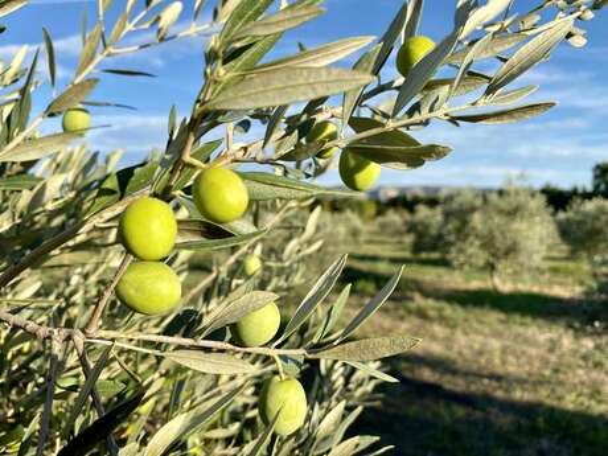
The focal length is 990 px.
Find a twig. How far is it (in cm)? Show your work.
Position in the image: (185, 341)
Edge pixels: (87, 339), (304, 352)
Span in the image = √((304 - 87)² + (352 - 339)²) = 217 px
True span ≈ 8.4 cm
Depth = focal length × true span / span in the image = 990 × 8.4 / 217 = 38.3 cm
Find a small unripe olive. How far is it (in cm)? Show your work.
Position in the image: (150, 288)
Edge pixels: (118, 283), (180, 291)
Span in the image = √((180 - 118)² + (291 - 283)²) = 63 px
True span ≈ 2.3 cm
Depth = focal length × true span / span in the image = 990 × 2.3 / 63 = 36.1 cm
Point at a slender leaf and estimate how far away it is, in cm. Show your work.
Position in the image: (317, 54)
Edge pixels: (251, 72), (373, 38)
Span in the image = √((373 - 251)² + (72 - 38)²) = 127 px
True span ≈ 4.2 cm
Depth = focal length × true span / span in the image = 990 × 4.2 / 127 = 32.7 cm
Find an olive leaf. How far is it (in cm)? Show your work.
Position in the image: (286, 87)
Edge pixels: (205, 106), (370, 76)
Span in the image = √((370 - 205)² + (106 - 76)²) = 168 px
True span ≈ 5.2 cm
Depth = focal length × true span / span in the image = 990 × 5.2 / 168 = 30.6 cm
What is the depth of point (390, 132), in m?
0.374
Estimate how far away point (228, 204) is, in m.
0.328
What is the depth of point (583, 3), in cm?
42.4
